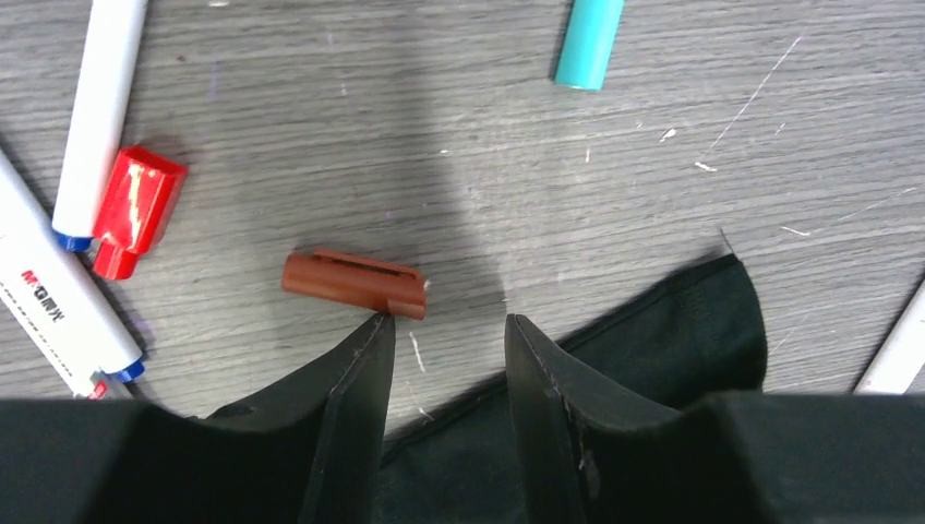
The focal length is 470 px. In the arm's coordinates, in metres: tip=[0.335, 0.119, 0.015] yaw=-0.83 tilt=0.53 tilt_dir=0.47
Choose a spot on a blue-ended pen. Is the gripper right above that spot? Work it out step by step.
Blue-ended pen: at (583, 59)
Going straight down, the gripper lands at: (445, 318)
Error right in the picture: about 0.035 m
Error up in the picture: about 0.077 m
Picture right, in the arm's axes = (cos(yaw), sin(yaw)) = (cos(-0.83), sin(-0.83)) = (0.675, -0.738)
Picture up, in the arm's axes = (-sin(yaw), cos(yaw)) = (0.738, 0.675)
Move = error right * picture right + error up * picture up = 0.035 * (0.675, -0.738) + 0.077 * (0.738, 0.675) = (0.080, 0.026) m
New position = tip + move = (0.335, 0.119) + (0.080, 0.026) = (0.415, 0.145) m
Length of the move = sqrt(0.080^2 + 0.026^2) = 0.084 m
Lined up (within 0.02 m)? 0.084 >= 0.02, so no
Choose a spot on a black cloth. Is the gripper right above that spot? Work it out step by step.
Black cloth: at (679, 344)
Going straight down, the gripper lands at: (445, 318)
Error right in the picture: about 0.081 m
Error up in the picture: about -0.013 m
Picture right, in the arm's axes = (cos(yaw), sin(yaw)) = (cos(-0.83), sin(-0.83)) = (0.675, -0.738)
Picture up, in the arm's axes = (-sin(yaw), cos(yaw)) = (0.738, 0.675)
Move = error right * picture right + error up * picture up = 0.081 * (0.675, -0.738) + (-0.013) * (0.738, 0.675) = (0.045, -0.069) m
New position = tip + move = (0.335, 0.119) + (0.045, -0.069) = (0.380, 0.050) m
Length of the move = sqrt(0.045^2 + (-0.069)^2) = 0.082 m
Lined up (within 0.02 m)? 0.082 >= 0.02, so no
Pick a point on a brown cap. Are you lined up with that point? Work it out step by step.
Brown cap: at (380, 286)
Going straight down, the gripper lands at: (445, 318)
Error right in the picture: about -0.019 m
Error up in the picture: about 0.016 m
Picture right, in the arm's axes = (cos(yaw), sin(yaw)) = (cos(-0.83), sin(-0.83)) = (0.675, -0.738)
Picture up, in the arm's axes = (-sin(yaw), cos(yaw)) = (0.738, 0.675)
Move = error right * picture right + error up * picture up = -0.019 * (0.675, -0.738) + 0.016 * (0.738, 0.675) = (-0.001, 0.025) m
New position = tip + move = (0.335, 0.119) + (-0.001, 0.025) = (0.334, 0.144) m
Length of the move = sqrt((-0.001)^2 + 0.025^2) = 0.025 m
Lined up (within 0.02 m)? 0.025 >= 0.02, so no
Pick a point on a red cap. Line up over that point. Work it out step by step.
Red cap: at (117, 261)
Going straight down, the gripper lands at: (445, 318)
Error right in the picture: about -0.085 m
Error up in the picture: about 0.028 m
Picture right, in the arm's axes = (cos(yaw), sin(yaw)) = (cos(-0.83), sin(-0.83)) = (0.675, -0.738)
Picture up, in the arm's axes = (-sin(yaw), cos(yaw)) = (0.738, 0.675)
Move = error right * picture right + error up * picture up = -0.085 * (0.675, -0.738) + 0.028 * (0.738, 0.675) = (-0.037, 0.082) m
New position = tip + move = (0.335, 0.119) + (-0.037, 0.082) = (0.298, 0.201) m
Length of the move = sqrt((-0.037)^2 + 0.082^2) = 0.090 m
Lined up before the move (within 0.02 m)? 0.090 >= 0.02, so no
